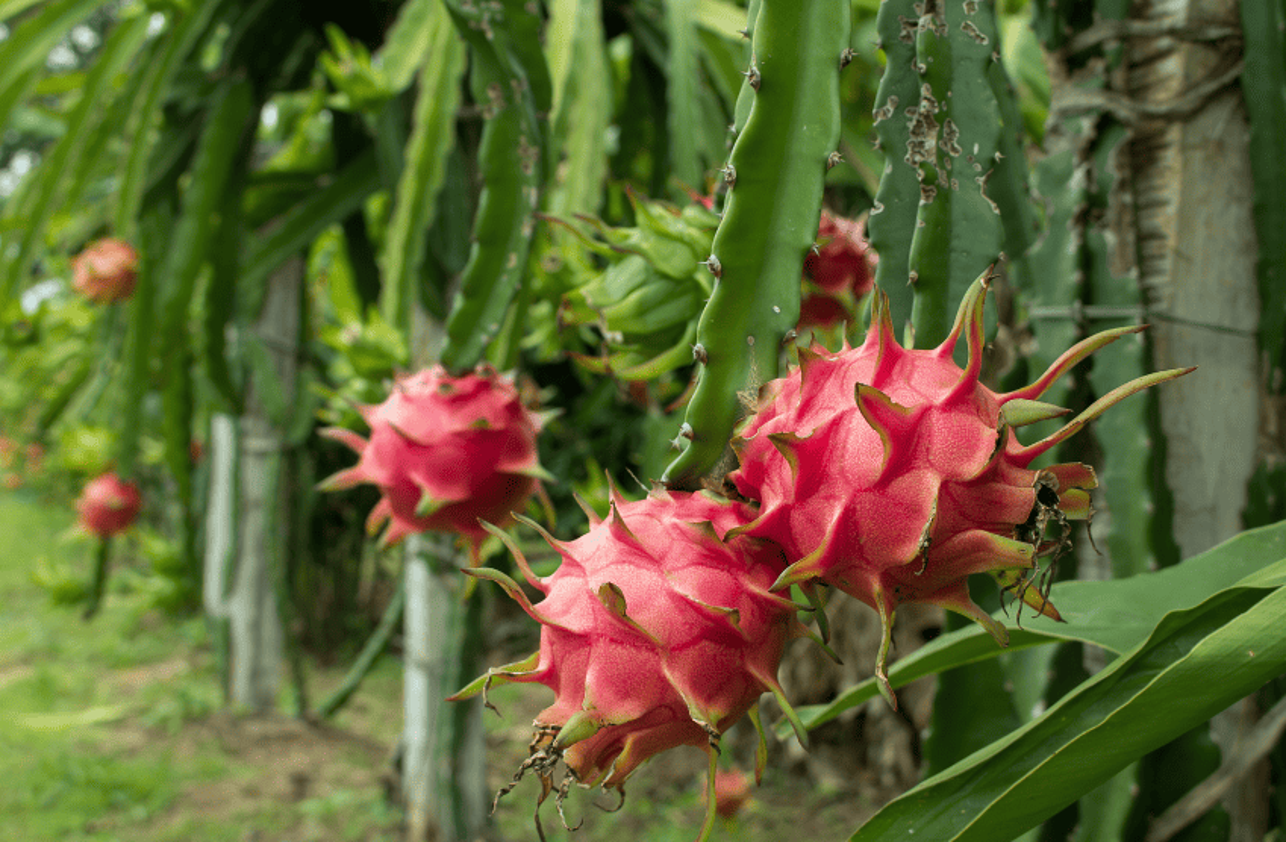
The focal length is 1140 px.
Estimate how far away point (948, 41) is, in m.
0.46
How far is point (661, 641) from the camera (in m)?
0.38
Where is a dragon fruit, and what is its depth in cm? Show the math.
Position in the image: (912, 471)
Edge pixels: (735, 480), (1185, 371)
Span in pixels = sqrt((1185 - 735)**2 + (480 - 371)**2) = 463 px
Physical span ~ 15.5 cm
Distance = focal length * physical span / span in pixels = 1140 * 15.5 / 463 = 38.2 cm
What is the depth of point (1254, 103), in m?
0.55
